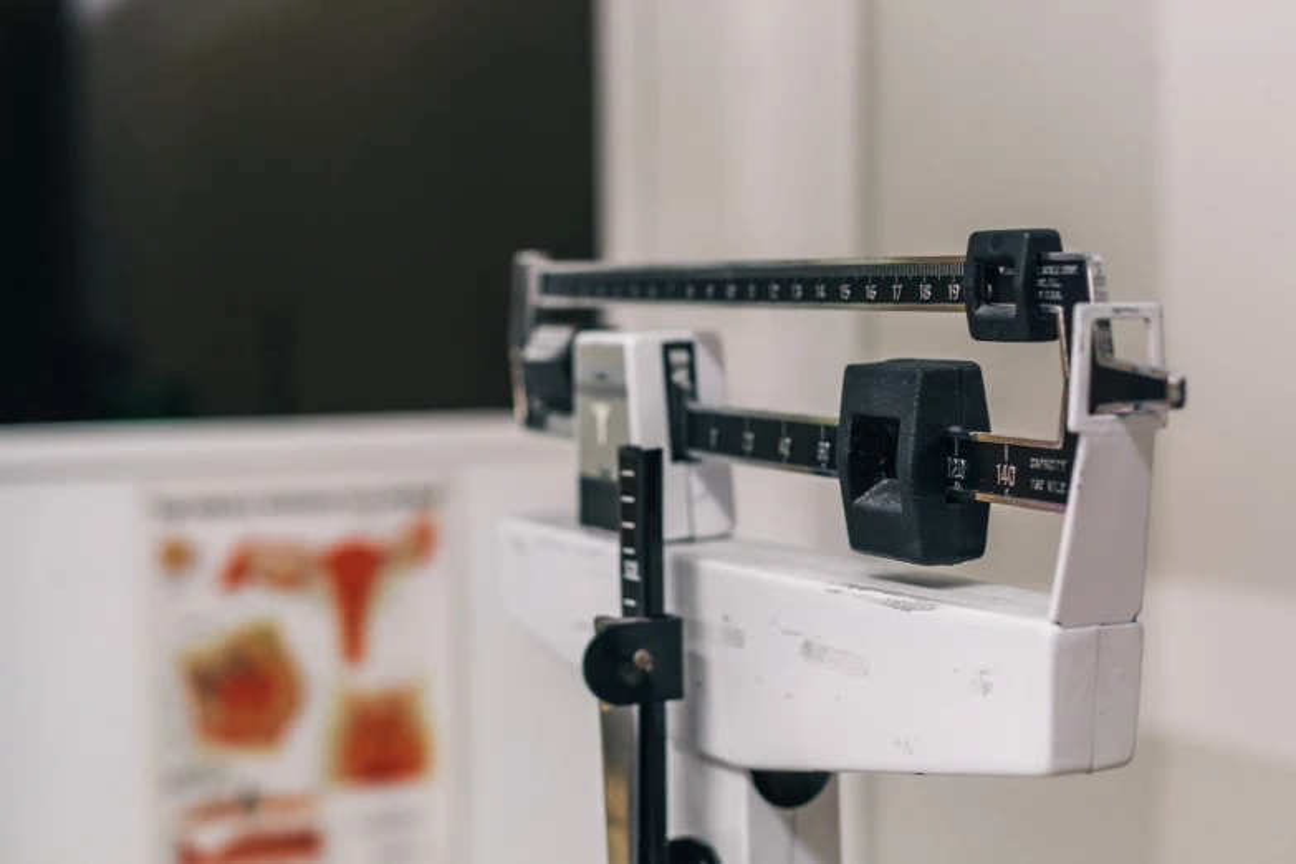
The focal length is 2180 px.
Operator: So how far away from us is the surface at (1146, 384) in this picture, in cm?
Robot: Around 88 centimeters
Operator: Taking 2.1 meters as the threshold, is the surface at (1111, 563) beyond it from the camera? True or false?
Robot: False
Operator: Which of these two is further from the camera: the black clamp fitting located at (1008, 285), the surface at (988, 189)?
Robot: The surface at (988, 189)
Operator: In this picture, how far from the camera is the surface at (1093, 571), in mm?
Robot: Around 898 millimeters
